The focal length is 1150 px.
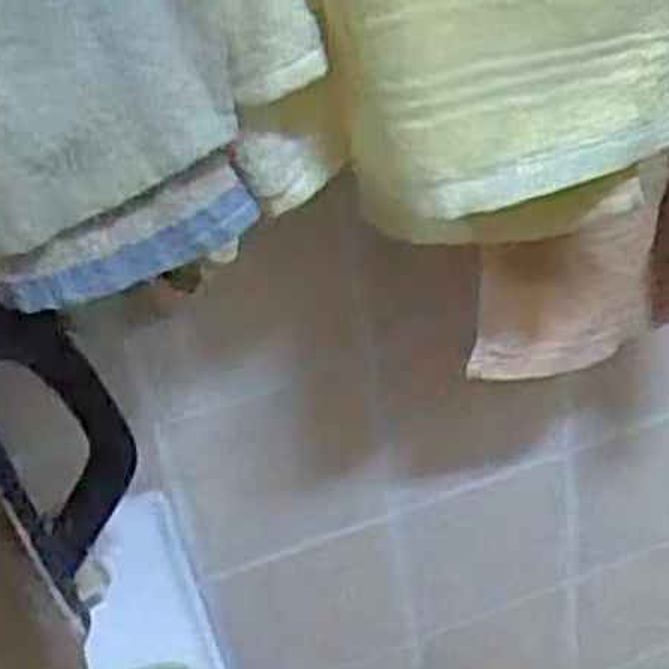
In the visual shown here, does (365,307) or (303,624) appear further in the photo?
(303,624)

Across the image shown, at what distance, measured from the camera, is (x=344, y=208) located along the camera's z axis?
0.631 meters

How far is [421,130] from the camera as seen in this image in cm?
54.0

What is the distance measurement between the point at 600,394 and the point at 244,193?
0.426 metres

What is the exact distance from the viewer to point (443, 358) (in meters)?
0.779

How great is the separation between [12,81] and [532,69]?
0.233m

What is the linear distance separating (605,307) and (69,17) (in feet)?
1.258

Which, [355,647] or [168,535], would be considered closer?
[168,535]

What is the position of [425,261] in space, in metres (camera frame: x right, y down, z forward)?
(0.056, -0.044, 0.699)

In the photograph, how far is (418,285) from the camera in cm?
71.5

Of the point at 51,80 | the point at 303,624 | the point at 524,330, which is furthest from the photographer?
the point at 303,624

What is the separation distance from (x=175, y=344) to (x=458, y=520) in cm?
30.5

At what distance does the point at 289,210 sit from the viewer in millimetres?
608

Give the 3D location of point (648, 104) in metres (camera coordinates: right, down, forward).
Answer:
(0.159, -0.117, 0.572)

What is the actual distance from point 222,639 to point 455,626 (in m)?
0.203

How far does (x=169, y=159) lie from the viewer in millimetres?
510

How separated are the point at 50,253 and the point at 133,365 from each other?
0.611 feet

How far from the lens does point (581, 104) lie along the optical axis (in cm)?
56.4

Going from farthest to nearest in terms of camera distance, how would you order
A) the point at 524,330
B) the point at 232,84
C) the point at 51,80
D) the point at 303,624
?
the point at 303,624, the point at 524,330, the point at 232,84, the point at 51,80

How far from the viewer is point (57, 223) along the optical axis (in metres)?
0.511

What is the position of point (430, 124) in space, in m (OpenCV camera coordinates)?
(0.045, -0.098, 0.540)

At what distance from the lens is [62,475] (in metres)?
0.751
